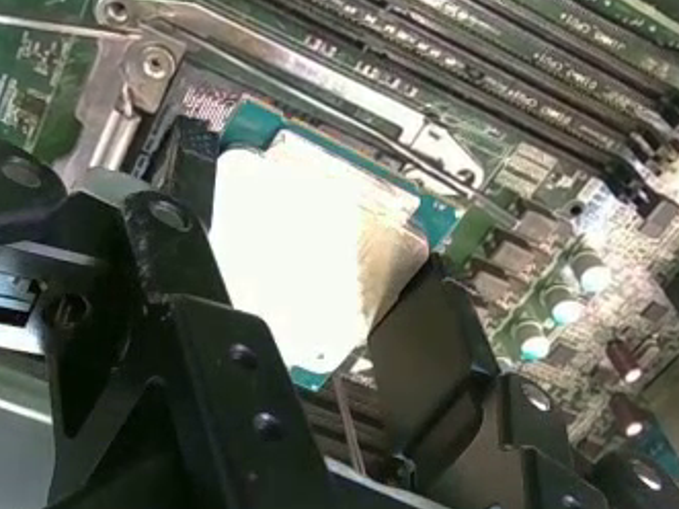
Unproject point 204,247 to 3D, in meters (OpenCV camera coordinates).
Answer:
(-0.018, -0.001, 0.110)

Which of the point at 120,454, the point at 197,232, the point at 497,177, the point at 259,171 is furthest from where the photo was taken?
the point at 497,177

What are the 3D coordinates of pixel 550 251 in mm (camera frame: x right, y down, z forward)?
(56, -1, 225)

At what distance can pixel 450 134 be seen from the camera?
20.4 cm

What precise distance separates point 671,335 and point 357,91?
12.1 cm

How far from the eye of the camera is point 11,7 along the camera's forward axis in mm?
178

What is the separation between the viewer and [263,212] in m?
0.144

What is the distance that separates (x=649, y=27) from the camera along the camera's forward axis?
0.191 meters

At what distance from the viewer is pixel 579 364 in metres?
0.249

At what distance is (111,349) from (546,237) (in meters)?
0.140

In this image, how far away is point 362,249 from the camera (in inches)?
6.04

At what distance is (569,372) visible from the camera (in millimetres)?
250

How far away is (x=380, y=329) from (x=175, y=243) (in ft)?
0.204

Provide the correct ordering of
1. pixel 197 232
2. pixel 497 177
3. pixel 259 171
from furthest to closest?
pixel 497 177 → pixel 259 171 → pixel 197 232

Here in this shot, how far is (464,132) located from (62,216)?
120 millimetres

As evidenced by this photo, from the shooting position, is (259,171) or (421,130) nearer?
(259,171)

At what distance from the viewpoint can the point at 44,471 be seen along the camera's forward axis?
0.221 meters

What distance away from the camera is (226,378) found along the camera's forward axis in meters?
0.083

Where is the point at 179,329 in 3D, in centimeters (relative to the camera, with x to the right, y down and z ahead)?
(-1.7, 0.8, 8.7)

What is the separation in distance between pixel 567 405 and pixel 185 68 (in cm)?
15.5

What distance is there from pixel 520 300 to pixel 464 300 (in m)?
0.090

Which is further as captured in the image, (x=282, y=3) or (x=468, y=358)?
(x=282, y=3)

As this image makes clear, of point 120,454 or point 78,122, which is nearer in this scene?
point 120,454
